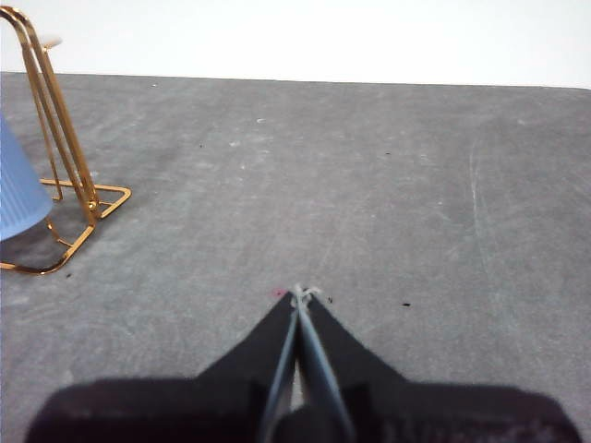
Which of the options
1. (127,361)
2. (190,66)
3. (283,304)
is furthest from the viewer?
(190,66)

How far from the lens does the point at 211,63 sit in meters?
0.717

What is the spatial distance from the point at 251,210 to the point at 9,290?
19.1 centimetres

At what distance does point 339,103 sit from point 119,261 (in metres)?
0.412

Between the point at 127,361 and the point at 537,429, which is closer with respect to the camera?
the point at 537,429

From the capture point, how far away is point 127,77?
71.7cm

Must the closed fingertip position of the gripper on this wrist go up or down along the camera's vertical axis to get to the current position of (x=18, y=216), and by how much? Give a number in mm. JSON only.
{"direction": "up", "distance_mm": 28}

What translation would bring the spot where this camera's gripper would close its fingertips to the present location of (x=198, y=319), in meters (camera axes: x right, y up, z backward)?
(-0.069, -0.040, -0.141)

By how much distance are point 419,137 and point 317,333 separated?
46.7 centimetres

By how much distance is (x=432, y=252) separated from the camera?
13.12 inches

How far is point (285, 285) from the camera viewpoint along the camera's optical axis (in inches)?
11.87

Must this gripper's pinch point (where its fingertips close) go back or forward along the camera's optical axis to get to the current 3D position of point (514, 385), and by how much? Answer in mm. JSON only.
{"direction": "forward", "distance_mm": 103}

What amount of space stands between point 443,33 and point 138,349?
646 millimetres

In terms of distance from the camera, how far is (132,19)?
0.687 metres

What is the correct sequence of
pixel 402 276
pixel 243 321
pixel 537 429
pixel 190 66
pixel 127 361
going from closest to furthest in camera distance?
pixel 537 429 < pixel 127 361 < pixel 243 321 < pixel 402 276 < pixel 190 66

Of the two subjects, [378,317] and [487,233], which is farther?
[487,233]

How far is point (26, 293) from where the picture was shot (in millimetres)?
293

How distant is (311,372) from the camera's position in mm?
98

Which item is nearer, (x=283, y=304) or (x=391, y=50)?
(x=283, y=304)

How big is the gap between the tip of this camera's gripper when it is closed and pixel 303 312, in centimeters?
2.4

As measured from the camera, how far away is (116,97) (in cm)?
63.3

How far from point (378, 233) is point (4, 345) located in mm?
275

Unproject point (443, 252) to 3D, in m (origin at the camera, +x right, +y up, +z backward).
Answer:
(0.113, -0.026, -0.333)

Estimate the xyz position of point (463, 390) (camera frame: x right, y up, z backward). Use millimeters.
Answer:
(22, -23, -57)

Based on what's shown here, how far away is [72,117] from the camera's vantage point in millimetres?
563

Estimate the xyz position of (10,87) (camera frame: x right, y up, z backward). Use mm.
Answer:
(-471, 215, -671)

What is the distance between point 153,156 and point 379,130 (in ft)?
0.915
